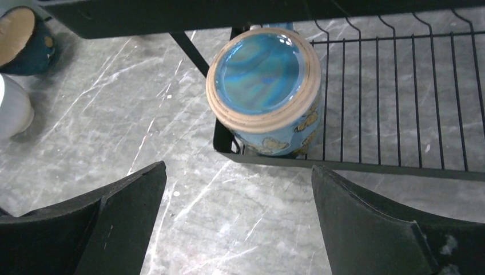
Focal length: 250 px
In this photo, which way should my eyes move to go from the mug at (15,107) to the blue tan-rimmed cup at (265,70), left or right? right
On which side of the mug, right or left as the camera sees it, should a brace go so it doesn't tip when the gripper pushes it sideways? left
